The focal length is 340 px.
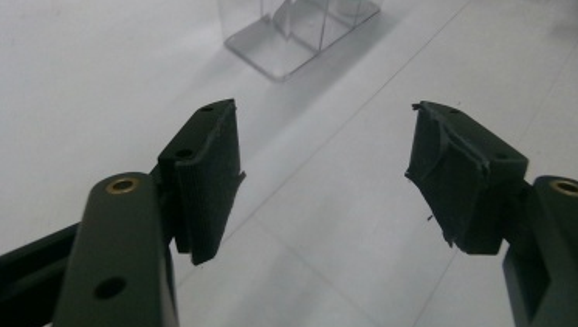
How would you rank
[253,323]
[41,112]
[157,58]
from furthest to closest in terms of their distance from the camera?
[157,58] → [41,112] → [253,323]

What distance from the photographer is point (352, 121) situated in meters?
0.21

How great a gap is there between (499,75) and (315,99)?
143mm

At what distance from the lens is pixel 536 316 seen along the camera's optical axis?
62 mm

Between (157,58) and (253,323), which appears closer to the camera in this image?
(253,323)

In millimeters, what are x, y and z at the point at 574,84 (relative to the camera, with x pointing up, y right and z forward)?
(59, 213, 239)

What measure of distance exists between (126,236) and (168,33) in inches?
8.84

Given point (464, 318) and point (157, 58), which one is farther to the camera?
point (157, 58)

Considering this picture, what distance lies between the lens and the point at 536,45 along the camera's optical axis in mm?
262

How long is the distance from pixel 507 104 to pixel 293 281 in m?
0.19

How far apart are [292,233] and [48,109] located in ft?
0.54

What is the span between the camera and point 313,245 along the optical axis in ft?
0.55

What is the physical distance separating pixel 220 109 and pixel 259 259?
87 millimetres

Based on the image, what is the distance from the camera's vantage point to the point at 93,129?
201 mm

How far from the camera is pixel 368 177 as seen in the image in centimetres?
19.0

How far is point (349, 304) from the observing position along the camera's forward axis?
15.4cm

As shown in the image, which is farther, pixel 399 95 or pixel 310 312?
pixel 399 95

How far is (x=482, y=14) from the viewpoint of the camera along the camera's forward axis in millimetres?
281

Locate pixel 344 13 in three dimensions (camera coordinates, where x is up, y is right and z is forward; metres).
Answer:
(0.107, 0.040, 0.236)

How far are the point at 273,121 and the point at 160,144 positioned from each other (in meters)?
0.07

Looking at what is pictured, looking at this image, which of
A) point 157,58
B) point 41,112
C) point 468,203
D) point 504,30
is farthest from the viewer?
point 504,30

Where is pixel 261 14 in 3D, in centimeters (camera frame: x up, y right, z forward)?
(9.0, -1.7, 20.3)

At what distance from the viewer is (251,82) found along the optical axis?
0.741ft
